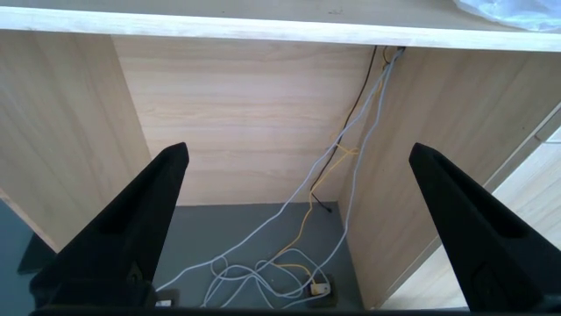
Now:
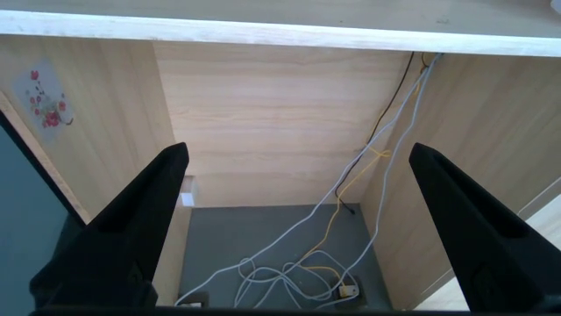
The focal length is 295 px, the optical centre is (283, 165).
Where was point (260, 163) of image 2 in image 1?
[233, 161]
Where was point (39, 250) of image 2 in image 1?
[9, 247]
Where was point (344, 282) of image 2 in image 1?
[314, 279]
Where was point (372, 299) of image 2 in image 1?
[343, 297]
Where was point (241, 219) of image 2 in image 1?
[217, 217]
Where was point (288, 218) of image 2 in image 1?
[264, 216]
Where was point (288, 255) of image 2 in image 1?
[262, 253]
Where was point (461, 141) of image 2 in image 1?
[418, 137]
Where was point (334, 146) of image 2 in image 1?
[305, 143]
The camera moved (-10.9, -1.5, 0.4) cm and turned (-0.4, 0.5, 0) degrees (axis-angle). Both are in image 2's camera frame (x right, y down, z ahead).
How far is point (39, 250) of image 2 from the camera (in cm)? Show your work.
In image 1: (9, 247)
Lens distortion: small
Corrected for the turn = (9, 247) rotated by (0.4, -0.5, 0) degrees = (5, 245)
Parallax in x = 5 - 39 = -34 px
Pixels from centre = 5 - 283 = -278 px
Depth = (focal length * move right - pixels from centre * move ahead) / parallax = (295 * (-10.9) - (-278) * 0.4) / (-34) = (-3215.5 - (-111.2)) / (-34) = -3104.3 / (-34) = 91.3 cm
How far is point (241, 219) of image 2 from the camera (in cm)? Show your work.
In image 1: (217, 217)
Lens distortion: small
Corrected for the turn = (217, 217) rotated by (0.4, -0.5, 0) degrees = (214, 215)
Parallax in x = 214 - 241 = -27 px
Pixels from centre = 214 - 283 = -69 px
Depth = (focal length * move right - pixels from centre * move ahead) / parallax = (295 * (-10.9) - (-69) * 0.4) / (-27) = (-3215.5 - (-27.6)) / (-27) = -3187.9 / (-27) = 118.1 cm
